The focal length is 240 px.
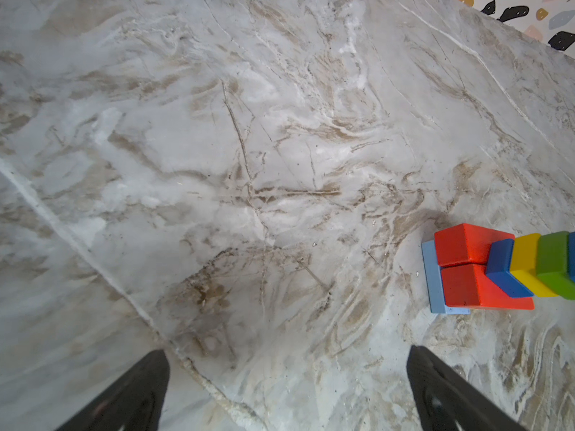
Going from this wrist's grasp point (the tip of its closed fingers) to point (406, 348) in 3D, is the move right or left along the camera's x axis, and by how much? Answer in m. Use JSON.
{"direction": "right", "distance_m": 0.098}

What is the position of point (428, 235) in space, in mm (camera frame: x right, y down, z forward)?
(140, 19, 239)

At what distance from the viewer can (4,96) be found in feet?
0.54

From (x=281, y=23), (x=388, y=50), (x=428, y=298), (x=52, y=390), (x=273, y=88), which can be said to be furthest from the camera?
(x=388, y=50)

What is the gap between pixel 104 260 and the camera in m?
0.15

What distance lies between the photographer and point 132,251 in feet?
0.52

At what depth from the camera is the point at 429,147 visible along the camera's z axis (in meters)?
0.28

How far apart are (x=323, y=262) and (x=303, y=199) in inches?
2.05

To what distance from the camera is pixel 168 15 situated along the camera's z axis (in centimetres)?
22.5

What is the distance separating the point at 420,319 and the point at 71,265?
0.849 ft

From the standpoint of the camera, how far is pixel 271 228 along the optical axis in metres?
0.19

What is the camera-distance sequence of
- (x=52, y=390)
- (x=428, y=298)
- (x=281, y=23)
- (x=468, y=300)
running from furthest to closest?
(x=281, y=23), (x=428, y=298), (x=468, y=300), (x=52, y=390)

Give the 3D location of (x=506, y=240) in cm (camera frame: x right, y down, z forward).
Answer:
(16.9, 1.8, 18.5)

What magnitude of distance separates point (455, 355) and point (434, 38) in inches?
15.30

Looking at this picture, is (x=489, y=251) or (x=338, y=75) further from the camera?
(x=338, y=75)

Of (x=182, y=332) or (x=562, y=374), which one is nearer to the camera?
(x=182, y=332)

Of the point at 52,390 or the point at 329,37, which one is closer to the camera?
the point at 52,390

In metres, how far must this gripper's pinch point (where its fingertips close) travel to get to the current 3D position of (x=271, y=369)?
0.08

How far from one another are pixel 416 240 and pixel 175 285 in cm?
21.3

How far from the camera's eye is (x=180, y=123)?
196mm

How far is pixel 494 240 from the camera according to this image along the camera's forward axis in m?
0.20

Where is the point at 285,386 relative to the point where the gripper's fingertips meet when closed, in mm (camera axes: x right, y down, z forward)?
(-2, 53, 67)

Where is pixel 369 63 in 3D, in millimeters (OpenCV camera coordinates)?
(97, -168, 294)

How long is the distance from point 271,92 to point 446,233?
0.20m

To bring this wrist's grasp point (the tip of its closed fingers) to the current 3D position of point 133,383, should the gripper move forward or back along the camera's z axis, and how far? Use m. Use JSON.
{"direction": "back", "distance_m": 0.017}

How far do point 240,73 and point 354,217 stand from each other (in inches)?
6.39

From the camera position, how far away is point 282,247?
0.19m
